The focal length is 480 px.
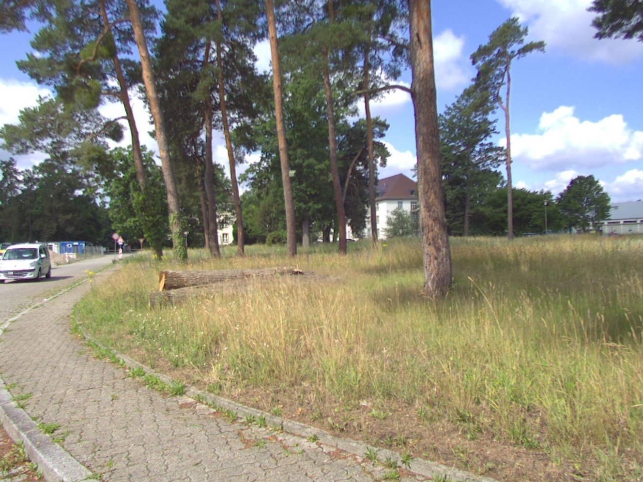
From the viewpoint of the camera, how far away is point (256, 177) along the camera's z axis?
2761 inches

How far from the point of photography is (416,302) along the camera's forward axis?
7.05 m

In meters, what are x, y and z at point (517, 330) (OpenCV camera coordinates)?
(2.08, 0.93, 5.33)

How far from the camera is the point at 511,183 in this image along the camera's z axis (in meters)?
50.5

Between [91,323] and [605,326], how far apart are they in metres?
7.46

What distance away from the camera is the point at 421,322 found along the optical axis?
19.8 feet

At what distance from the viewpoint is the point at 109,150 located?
29.2 metres

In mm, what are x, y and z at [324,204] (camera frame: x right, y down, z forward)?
(265, -4829, 65865)

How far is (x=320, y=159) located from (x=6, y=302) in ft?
170

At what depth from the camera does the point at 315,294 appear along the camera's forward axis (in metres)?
7.80

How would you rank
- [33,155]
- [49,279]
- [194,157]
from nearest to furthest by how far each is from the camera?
[49,279]
[33,155]
[194,157]

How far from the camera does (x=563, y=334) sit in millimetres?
4930

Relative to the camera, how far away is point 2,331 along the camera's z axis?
27.7 feet

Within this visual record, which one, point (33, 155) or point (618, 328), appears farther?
point (33, 155)

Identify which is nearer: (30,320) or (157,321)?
(157,321)

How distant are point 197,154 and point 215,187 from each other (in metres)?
2.86

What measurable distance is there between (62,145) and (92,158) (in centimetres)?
565

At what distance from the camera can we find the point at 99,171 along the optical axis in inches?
1191

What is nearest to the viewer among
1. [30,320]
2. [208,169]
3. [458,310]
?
[458,310]

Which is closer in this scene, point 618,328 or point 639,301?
point 618,328

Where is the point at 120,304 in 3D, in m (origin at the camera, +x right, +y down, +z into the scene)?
(-4.21, 1.28, 9.77)

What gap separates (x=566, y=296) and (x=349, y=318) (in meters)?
2.98

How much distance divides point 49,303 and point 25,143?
15.7 meters
